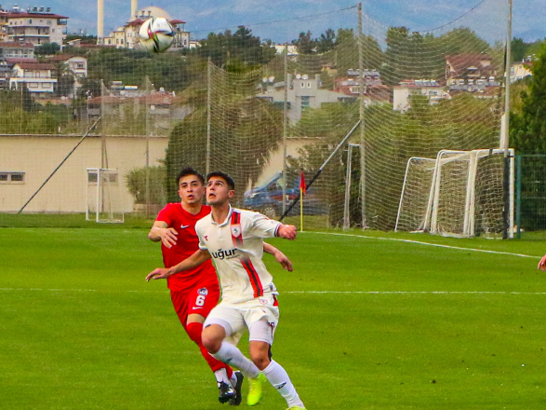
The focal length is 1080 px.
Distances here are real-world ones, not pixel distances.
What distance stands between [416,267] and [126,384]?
11788 millimetres

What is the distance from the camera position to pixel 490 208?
29.0 m

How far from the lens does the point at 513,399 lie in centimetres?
854

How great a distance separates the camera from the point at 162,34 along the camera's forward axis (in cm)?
2432

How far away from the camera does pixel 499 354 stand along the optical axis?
10704 millimetres

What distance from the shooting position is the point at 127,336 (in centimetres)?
1173

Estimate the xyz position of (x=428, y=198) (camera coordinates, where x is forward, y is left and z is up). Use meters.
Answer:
(30.91, -4.46, 0.20)

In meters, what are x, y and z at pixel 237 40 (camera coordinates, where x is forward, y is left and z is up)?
(42.05, 1.37, 6.38)

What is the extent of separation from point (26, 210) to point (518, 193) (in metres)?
22.8

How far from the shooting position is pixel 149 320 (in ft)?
42.9

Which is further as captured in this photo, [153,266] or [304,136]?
[304,136]

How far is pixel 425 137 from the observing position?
105 feet

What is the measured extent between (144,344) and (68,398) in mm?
2727

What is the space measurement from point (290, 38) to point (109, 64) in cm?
959

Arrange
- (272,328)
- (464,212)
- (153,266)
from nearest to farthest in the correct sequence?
(272,328) < (153,266) < (464,212)

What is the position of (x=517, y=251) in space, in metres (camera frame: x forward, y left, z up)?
(24.06, -5.48, -1.03)

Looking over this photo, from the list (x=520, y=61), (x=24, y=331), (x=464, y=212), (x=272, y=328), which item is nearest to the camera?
(x=272, y=328)

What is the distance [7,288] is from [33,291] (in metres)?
0.59

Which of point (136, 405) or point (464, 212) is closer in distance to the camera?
point (136, 405)

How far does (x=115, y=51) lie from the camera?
45.7 meters

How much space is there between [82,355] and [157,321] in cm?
246

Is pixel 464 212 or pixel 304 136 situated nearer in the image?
pixel 464 212

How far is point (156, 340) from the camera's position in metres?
11.5
